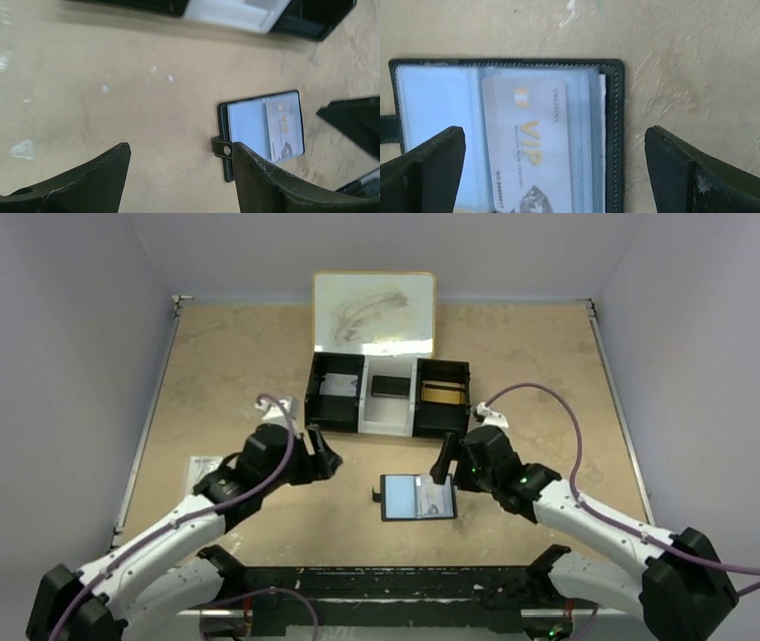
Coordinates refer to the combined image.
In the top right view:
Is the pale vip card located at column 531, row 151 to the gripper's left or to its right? Left
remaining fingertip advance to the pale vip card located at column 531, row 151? 0.023 m
